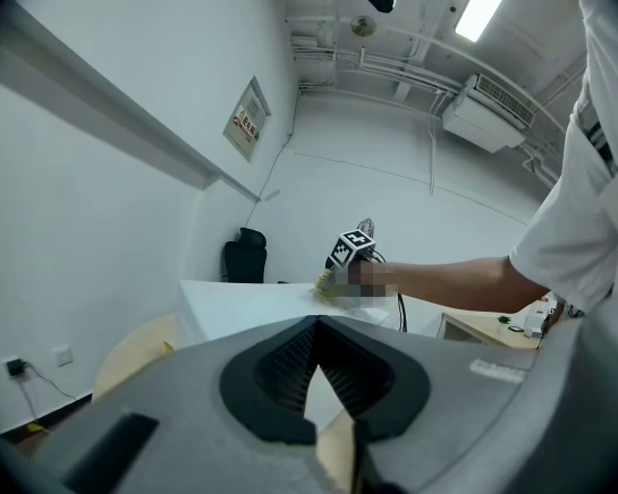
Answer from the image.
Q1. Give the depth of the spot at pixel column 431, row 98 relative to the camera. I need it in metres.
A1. 1.439 m

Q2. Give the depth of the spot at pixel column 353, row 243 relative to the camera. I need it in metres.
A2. 0.374 m

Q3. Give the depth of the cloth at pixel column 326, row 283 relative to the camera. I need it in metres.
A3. 0.468 m

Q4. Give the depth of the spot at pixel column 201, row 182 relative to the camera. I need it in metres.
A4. 1.056 m

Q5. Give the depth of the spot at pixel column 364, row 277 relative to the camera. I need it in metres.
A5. 0.370 m

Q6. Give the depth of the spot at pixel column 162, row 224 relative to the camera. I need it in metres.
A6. 0.843 m

